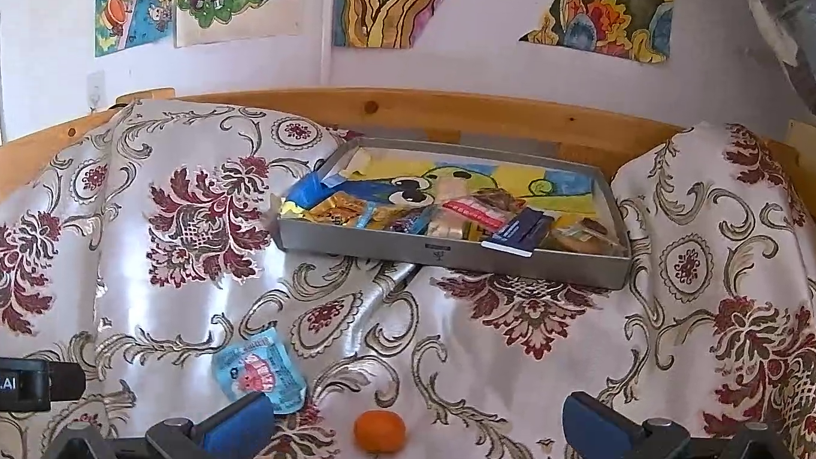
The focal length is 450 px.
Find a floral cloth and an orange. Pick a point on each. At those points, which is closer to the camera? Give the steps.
Floral cloth: at (138, 257), depth ≈ 38.3 cm
Orange: at (377, 430), depth ≈ 31.4 cm
Compare the depths: 31.4 < 38.3
Answer: orange
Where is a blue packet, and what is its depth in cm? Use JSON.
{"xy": [257, 362], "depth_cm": 36.1}
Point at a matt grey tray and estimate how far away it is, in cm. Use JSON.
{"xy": [294, 235], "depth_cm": 45.4}
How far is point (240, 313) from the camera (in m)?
0.418
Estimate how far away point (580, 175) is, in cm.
59.2
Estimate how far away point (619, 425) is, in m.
0.096
